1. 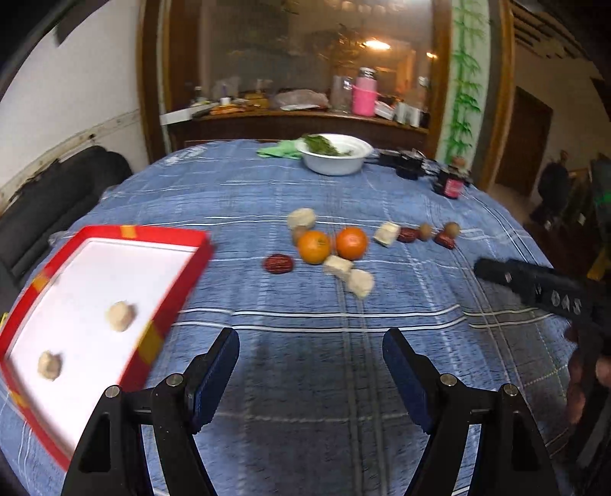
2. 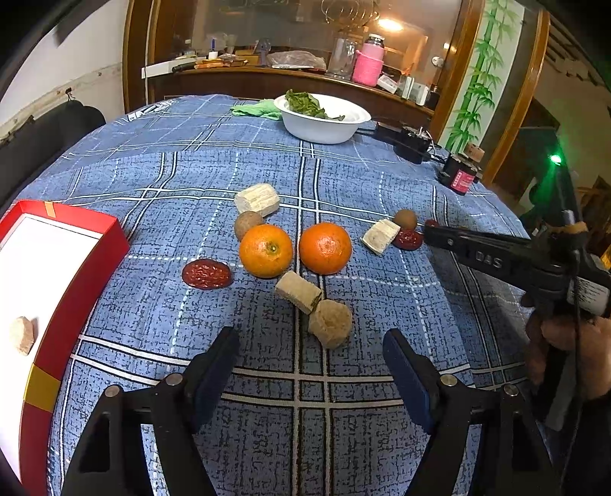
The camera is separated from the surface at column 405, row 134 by 0.32 meters.
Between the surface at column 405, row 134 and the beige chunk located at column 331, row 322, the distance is 0.36 meters.
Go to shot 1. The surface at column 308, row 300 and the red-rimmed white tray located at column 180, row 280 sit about 0.11 meters from each other.
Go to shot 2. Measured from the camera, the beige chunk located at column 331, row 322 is 0.12 meters away.
